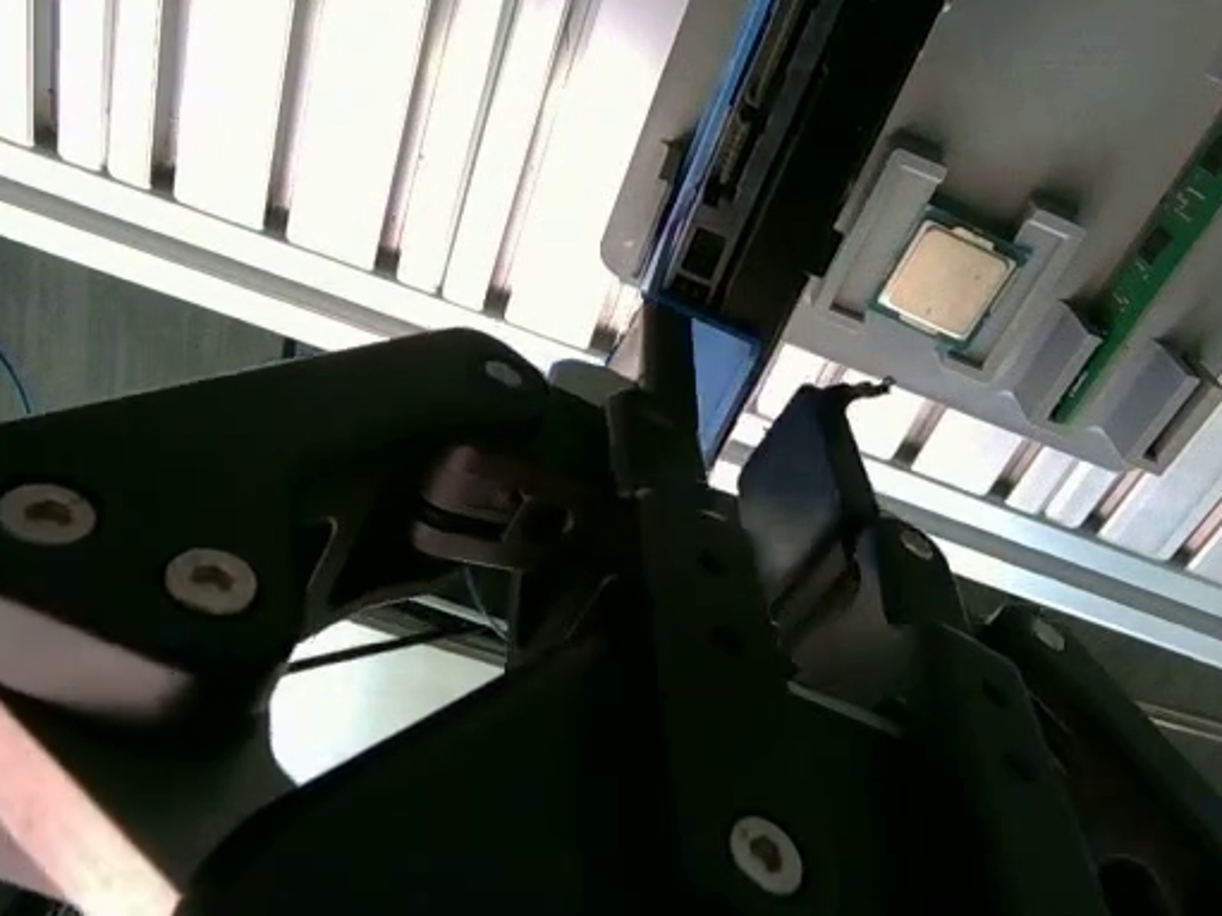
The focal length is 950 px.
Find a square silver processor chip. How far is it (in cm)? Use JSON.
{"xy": [952, 273], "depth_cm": 29.0}
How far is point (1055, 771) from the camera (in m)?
0.086
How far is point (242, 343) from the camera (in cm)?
128.8
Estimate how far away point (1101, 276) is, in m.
0.299
